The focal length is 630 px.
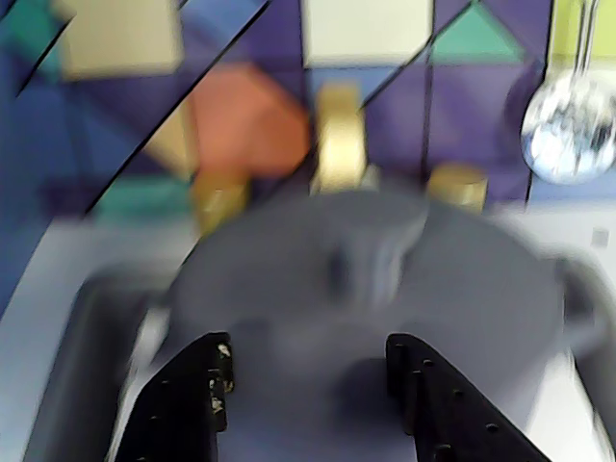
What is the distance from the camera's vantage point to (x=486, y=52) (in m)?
0.31

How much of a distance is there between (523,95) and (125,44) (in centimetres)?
20.3

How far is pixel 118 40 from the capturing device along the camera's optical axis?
0.30 meters

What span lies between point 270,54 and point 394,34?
0.200 ft

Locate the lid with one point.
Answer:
[375, 289]

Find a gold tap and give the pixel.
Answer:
[342,141]

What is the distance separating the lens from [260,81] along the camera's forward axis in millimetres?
314

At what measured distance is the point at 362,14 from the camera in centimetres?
29.8

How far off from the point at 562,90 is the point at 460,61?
2.19 inches

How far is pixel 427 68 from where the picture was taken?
1.031ft

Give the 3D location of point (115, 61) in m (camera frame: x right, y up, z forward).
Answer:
(-0.106, 0.082, 0.305)

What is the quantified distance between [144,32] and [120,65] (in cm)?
2.2

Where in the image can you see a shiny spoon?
(573, 125)

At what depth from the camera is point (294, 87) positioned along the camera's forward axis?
31.7 centimetres

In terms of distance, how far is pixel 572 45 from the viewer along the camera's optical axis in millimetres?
309

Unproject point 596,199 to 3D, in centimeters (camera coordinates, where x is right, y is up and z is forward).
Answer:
(14.7, 1.5, 34.1)

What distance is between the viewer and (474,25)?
303 millimetres
